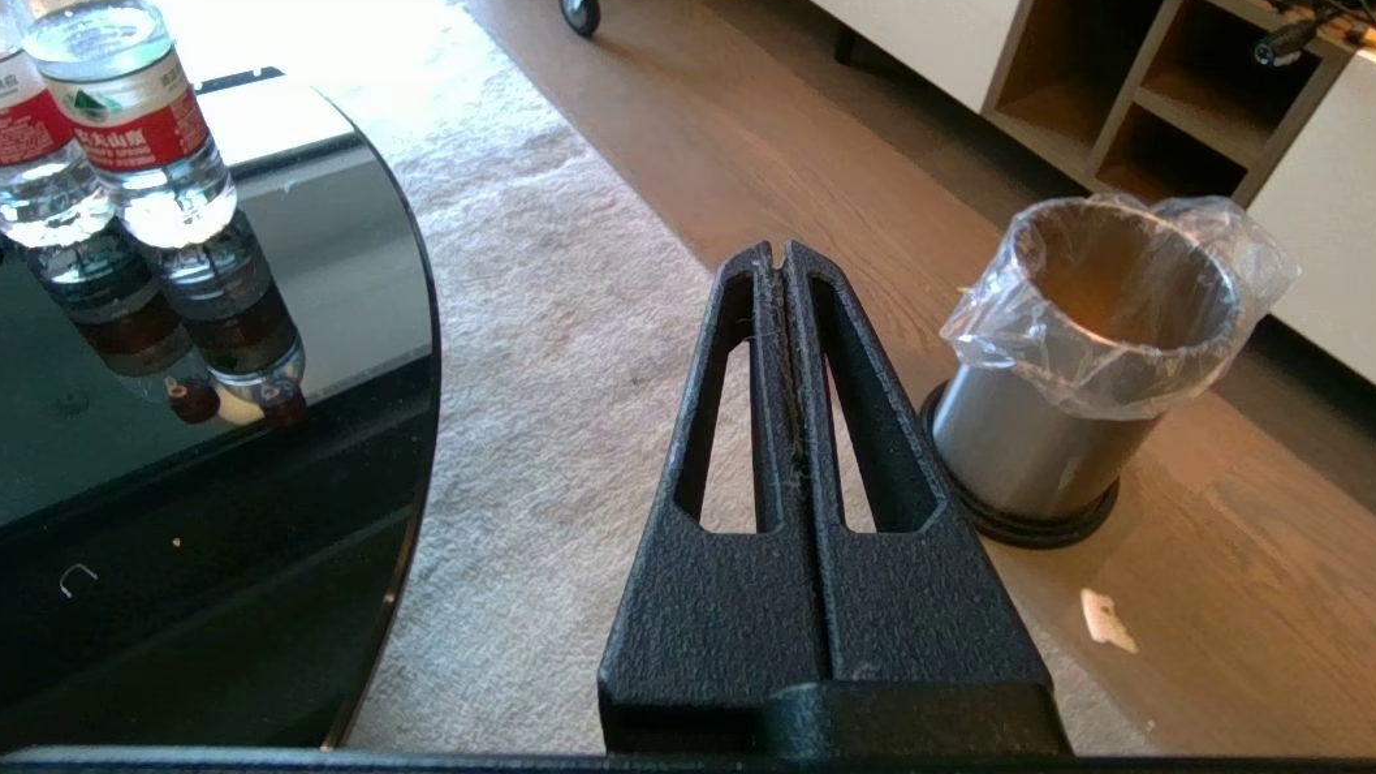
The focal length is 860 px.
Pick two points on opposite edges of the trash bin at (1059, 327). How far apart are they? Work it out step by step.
True size ≈ 17.9 cm
Endpoints: (988, 269), (1163, 412)
Apparent size = √((1163 − 988)² + (412 − 269)²) = 226 px
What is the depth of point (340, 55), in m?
1.45
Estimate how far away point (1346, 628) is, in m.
0.86
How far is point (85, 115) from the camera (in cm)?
41.9
